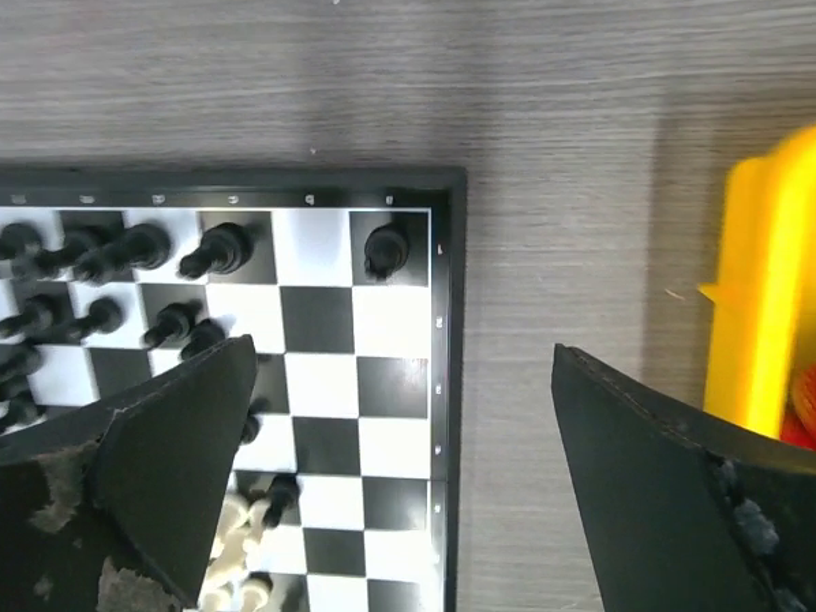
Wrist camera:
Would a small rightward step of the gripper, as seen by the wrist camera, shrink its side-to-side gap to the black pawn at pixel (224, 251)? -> no
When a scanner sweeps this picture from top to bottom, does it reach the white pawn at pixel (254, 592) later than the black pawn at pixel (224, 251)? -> yes
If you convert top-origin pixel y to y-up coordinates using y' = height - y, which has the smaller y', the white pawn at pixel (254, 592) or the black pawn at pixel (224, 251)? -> the white pawn
